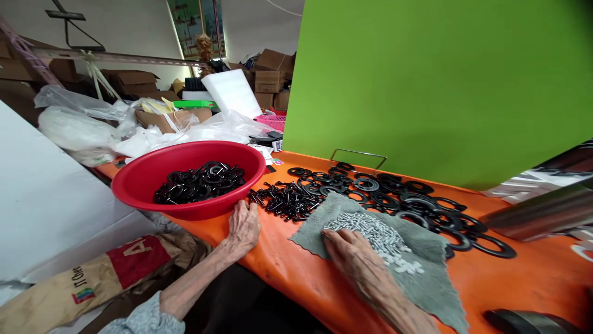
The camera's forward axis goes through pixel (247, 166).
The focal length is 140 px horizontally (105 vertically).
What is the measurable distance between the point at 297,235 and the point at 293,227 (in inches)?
0.90

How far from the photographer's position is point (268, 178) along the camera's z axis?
1.608 ft

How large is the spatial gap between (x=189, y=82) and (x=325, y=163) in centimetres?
93.1

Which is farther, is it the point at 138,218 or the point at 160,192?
the point at 138,218

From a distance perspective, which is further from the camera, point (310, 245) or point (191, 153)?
point (191, 153)

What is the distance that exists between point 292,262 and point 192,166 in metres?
0.45

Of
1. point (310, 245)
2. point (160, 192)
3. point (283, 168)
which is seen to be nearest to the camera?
point (310, 245)

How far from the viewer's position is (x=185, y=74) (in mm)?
3321

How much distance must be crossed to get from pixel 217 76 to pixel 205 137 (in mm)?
415

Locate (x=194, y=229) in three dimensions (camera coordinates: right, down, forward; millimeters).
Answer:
(-125, 198, 343)

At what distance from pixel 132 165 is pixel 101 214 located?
0.41 metres

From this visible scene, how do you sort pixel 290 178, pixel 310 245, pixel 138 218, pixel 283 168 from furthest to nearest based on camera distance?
pixel 138 218 > pixel 283 168 > pixel 290 178 > pixel 310 245

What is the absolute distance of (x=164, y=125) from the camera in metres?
0.66

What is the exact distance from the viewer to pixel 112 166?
0.64 metres

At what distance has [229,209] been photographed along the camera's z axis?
1.153 feet

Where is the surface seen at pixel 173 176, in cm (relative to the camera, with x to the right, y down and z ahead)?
(-22.1, 4.0, 43.2)

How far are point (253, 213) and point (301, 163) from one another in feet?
1.24

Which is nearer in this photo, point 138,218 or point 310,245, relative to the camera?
point 310,245

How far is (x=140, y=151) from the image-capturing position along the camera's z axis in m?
0.62

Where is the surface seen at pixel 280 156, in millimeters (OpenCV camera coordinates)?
(143, -60, 626)

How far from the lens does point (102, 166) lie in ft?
2.04

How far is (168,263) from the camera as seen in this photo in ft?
1.85

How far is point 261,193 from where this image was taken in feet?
1.32
